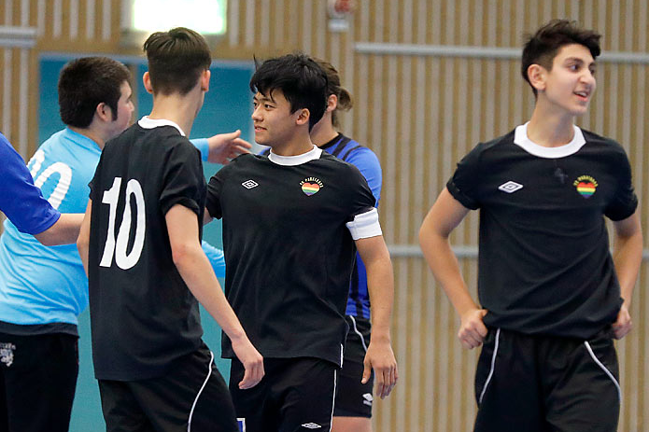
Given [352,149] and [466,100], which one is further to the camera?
[466,100]

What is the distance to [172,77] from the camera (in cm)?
1078

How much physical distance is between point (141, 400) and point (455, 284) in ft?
3.45

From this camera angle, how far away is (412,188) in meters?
28.4

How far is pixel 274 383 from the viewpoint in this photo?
36.9 feet

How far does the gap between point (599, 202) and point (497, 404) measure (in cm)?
69

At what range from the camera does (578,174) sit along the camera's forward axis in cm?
1007

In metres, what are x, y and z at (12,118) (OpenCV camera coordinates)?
(-2.46, -0.77, 26.49)

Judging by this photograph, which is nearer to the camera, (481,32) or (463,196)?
(463,196)

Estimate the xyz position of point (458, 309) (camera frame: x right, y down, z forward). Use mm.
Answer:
(408, 285, 10252)

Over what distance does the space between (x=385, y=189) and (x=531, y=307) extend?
59.8 ft

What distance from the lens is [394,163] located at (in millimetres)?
28299

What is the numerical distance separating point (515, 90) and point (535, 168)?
1898 centimetres

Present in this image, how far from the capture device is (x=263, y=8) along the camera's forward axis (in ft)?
90.4

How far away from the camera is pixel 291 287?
11.2m

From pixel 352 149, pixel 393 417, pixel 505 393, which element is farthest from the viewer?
pixel 393 417

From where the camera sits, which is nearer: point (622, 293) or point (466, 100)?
point (622, 293)

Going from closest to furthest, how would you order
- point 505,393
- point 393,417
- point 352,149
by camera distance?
point 505,393
point 352,149
point 393,417

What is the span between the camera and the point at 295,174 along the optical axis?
37.1 ft

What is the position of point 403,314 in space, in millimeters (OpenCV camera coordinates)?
(669, 834, 28268)

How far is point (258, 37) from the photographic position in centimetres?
2749

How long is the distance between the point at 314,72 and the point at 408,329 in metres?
17.0

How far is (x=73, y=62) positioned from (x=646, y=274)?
1661 centimetres
